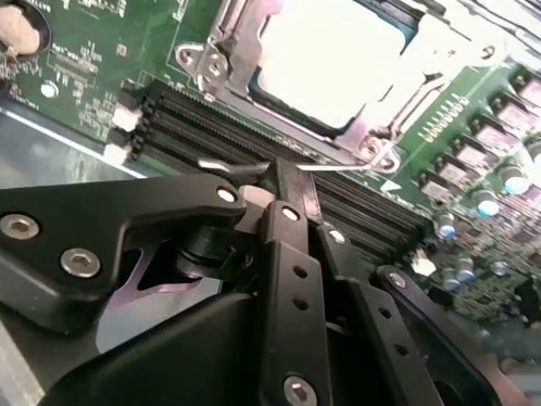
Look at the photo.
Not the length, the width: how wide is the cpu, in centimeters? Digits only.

4.7

